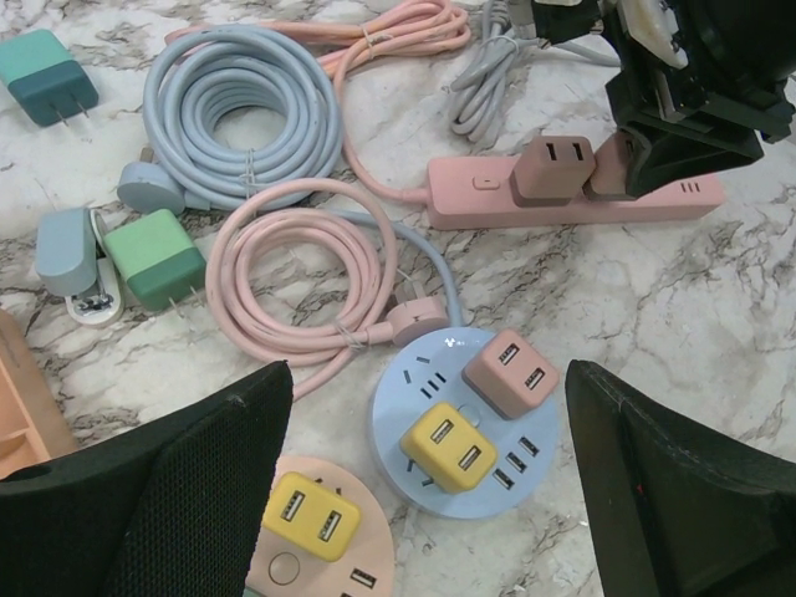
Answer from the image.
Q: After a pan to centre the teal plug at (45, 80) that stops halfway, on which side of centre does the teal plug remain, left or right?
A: left
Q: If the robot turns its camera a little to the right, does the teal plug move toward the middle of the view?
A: no
